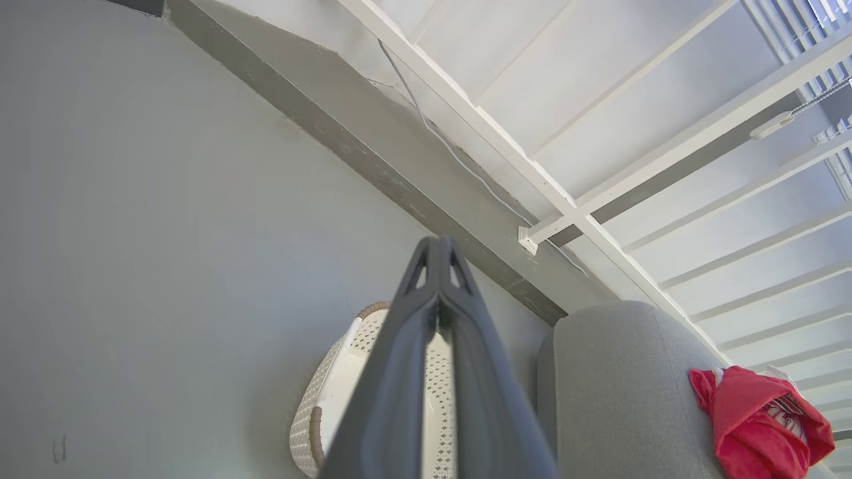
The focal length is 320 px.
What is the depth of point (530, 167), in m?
0.806
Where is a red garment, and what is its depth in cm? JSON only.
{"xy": [761, 453], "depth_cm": 39.0}
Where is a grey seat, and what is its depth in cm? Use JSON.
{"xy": [626, 424], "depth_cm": 50.3}
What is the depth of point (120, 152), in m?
0.465
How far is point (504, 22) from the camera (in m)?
0.841
